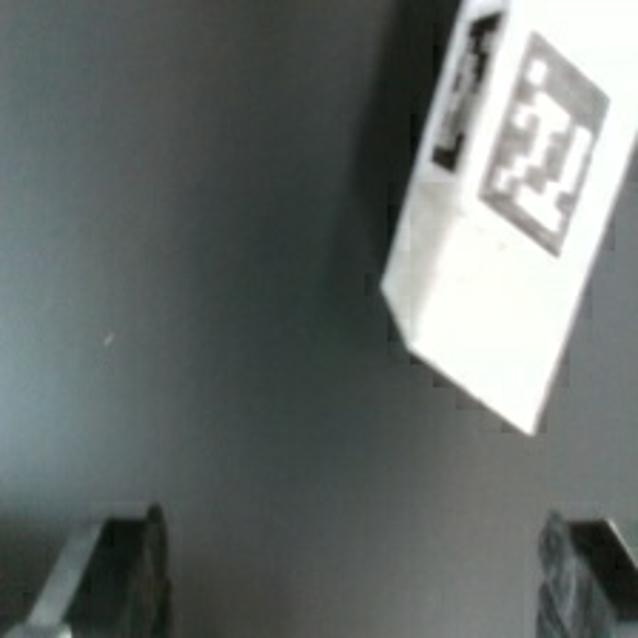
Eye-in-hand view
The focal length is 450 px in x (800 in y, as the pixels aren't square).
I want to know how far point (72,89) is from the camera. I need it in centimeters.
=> 11.0 centimeters
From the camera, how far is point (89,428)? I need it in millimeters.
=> 123 millimeters
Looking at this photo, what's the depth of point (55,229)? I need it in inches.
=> 4.5 inches
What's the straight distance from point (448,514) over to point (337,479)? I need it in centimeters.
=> 3.4 centimeters
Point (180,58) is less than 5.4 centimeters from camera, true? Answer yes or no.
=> No
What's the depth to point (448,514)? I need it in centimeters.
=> 13.6 centimeters
